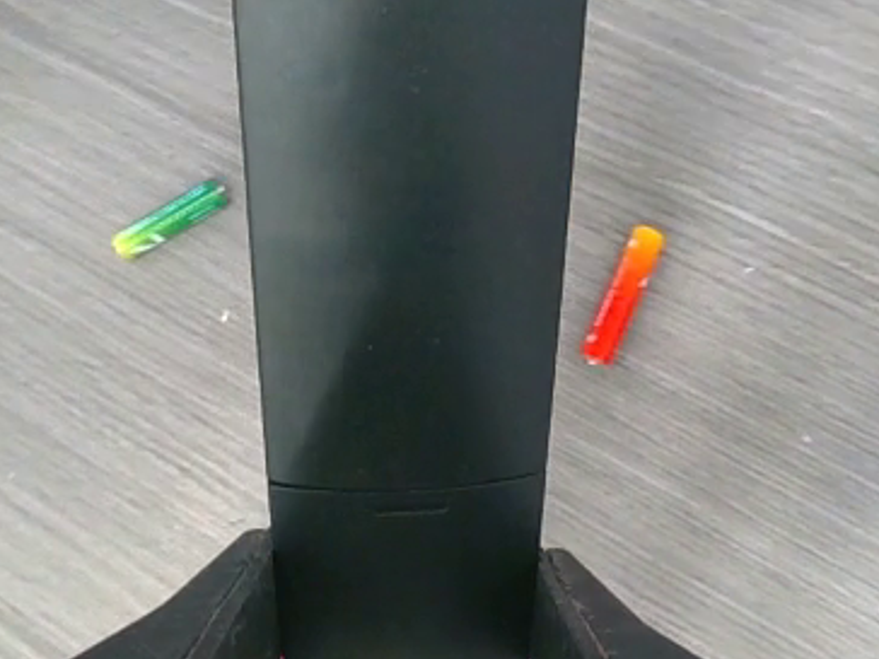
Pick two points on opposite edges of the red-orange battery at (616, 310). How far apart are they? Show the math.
True size ≈ 4.3 cm
Edge pixels: (594, 364), (652, 228)
Apparent size = sqrt((652 - 594)^2 + (364 - 228)^2) = 148 px
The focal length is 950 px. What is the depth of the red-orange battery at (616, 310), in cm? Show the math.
Distance = focal length * true size / apparent size = 950 * 4.3 / 148 = 27.6 cm
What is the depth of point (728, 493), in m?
0.284
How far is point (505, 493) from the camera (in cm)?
12.8
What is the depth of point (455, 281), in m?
0.112
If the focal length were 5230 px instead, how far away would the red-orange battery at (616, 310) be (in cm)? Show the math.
Distance = focal length * true size / apparent size = 5230 * 4.3 / 148 = 152.0 cm
